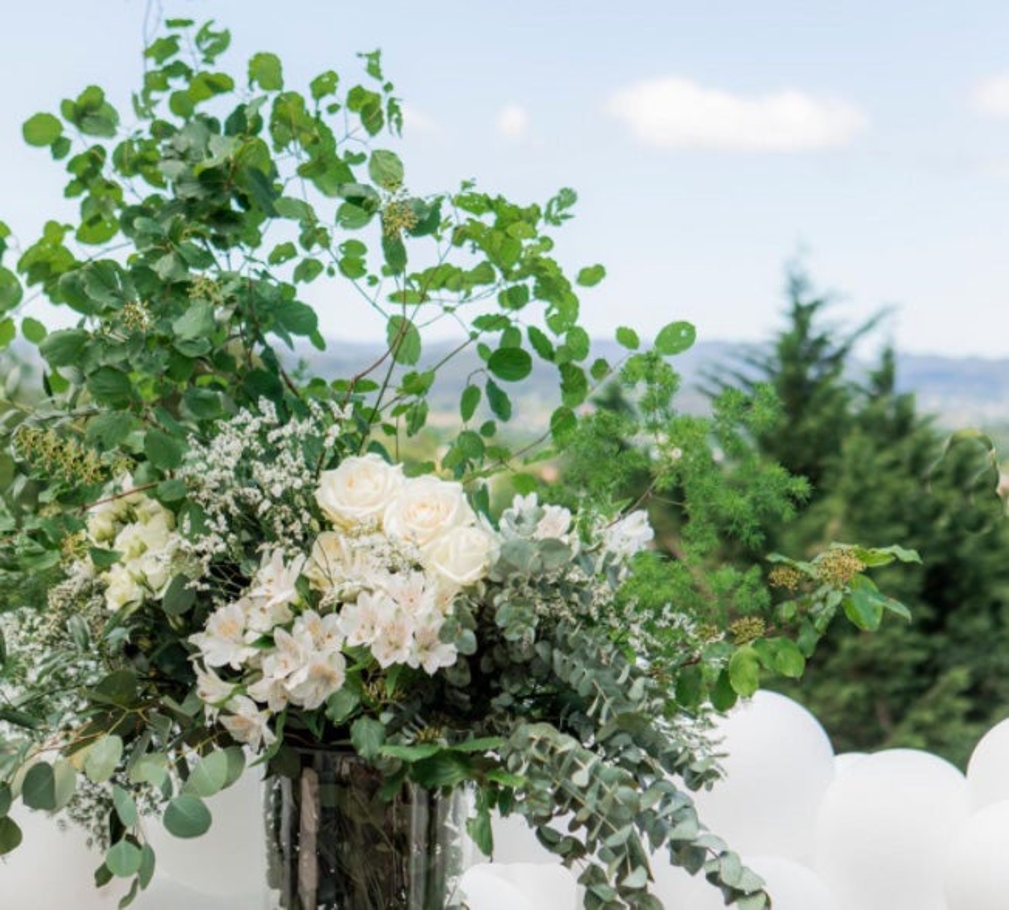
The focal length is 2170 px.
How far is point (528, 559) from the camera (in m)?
1.907
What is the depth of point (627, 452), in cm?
211.9
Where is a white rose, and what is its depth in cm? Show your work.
Pixel: (427, 509)
Endpoints: (384, 522), (465, 500)
Size in pixels = sqrt((465 - 384)^2 + (522 - 500)^2) = 84 px
Real size ≈ 7.5 cm
Depth = focal length * real size / size in pixels = 2170 * 7.5 / 84 = 193.8 cm
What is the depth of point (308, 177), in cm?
213.5
